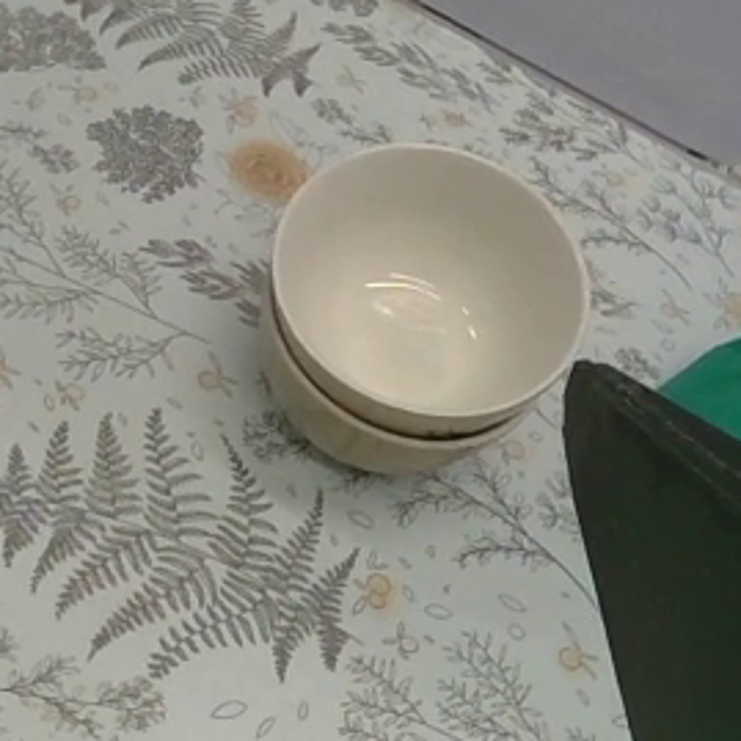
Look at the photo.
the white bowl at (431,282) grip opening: 11.4 cm
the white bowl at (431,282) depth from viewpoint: 44.2 cm
